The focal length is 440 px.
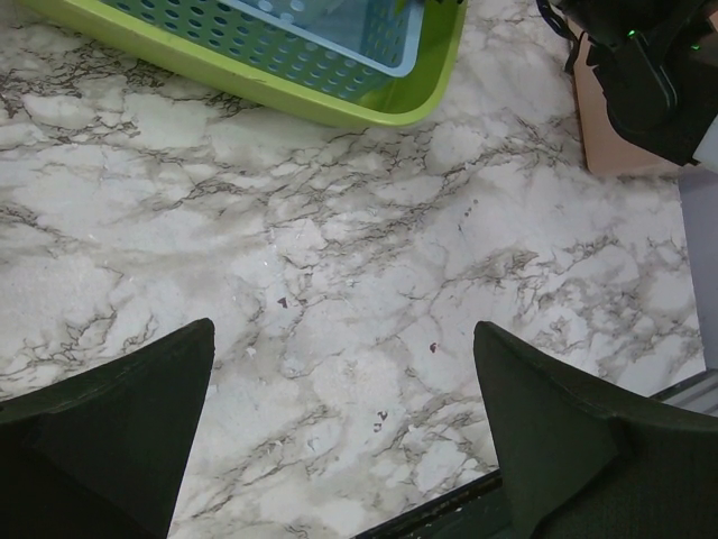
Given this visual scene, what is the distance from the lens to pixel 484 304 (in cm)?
45.0

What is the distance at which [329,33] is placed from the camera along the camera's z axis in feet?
1.260

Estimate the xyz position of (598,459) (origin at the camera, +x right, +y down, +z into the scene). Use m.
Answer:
(0.039, 0.030, 0.071)

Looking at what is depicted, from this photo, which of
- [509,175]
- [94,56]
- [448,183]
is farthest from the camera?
[509,175]

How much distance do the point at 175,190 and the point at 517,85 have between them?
0.381 m

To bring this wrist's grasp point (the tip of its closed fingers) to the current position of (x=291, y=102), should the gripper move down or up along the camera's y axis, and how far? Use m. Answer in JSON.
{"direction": "up", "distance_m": 0.142}

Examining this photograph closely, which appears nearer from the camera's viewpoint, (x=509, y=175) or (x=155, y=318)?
(x=155, y=318)

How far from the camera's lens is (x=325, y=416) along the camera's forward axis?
0.369 meters

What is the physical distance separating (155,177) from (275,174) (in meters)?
0.091

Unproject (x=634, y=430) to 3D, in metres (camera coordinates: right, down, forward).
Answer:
(0.039, 0.022, 0.062)

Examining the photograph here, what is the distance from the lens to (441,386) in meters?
0.423

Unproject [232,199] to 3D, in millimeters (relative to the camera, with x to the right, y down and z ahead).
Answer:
(-102, -59, 345)

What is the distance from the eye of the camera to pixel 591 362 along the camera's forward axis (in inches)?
20.41

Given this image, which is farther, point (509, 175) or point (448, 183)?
point (509, 175)

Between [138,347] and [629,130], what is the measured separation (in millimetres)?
359

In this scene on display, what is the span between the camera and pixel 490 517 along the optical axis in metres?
0.436

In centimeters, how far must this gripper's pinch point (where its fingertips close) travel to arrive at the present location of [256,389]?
22.2

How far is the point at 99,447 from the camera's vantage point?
0.084 metres

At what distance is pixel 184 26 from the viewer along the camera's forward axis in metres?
0.299

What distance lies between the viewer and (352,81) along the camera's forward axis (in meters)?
0.336

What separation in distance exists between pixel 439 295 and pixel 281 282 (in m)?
0.157

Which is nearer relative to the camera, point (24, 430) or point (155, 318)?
point (24, 430)

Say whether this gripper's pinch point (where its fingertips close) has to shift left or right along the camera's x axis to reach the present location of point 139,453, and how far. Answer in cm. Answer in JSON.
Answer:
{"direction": "left", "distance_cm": 4.4}

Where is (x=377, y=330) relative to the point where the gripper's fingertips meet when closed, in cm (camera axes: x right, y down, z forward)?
(2.0, 3.1, 24.6)

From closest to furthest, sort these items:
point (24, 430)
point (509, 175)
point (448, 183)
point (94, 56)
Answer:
point (24, 430)
point (94, 56)
point (448, 183)
point (509, 175)

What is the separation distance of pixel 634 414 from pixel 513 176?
0.443 metres

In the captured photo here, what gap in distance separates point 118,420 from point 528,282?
0.454 metres
